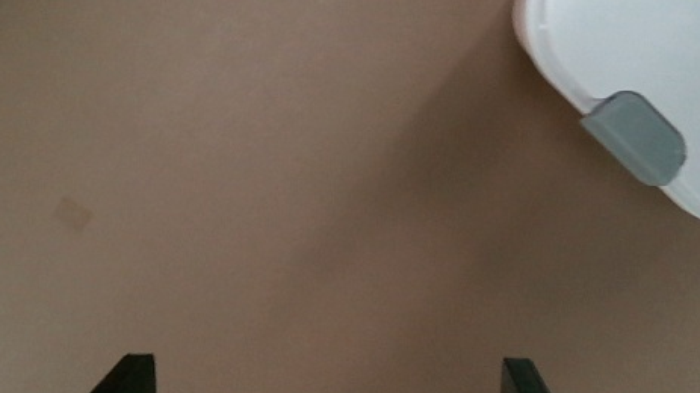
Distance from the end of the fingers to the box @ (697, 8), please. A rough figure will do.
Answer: 0.30 metres
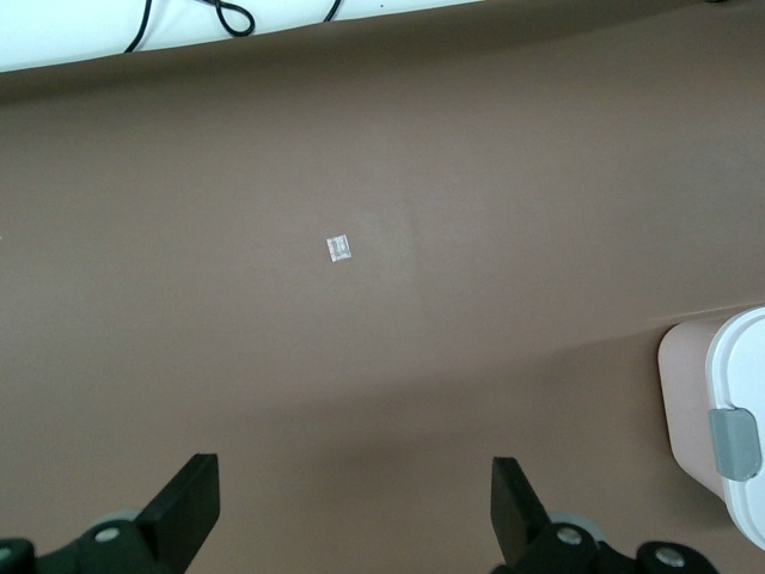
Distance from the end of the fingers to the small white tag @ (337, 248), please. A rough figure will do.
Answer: 0.42 metres
